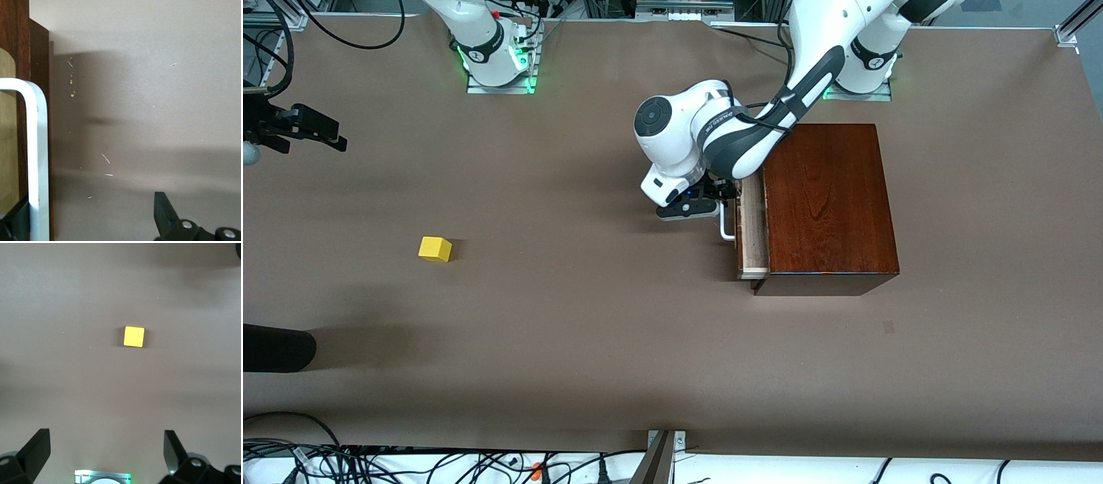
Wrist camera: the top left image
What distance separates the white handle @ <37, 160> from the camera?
119 millimetres from the camera.
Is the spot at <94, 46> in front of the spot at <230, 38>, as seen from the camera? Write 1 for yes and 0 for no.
0
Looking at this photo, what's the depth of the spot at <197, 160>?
Its depth is about 241 millimetres.
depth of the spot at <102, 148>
About 271 millimetres.
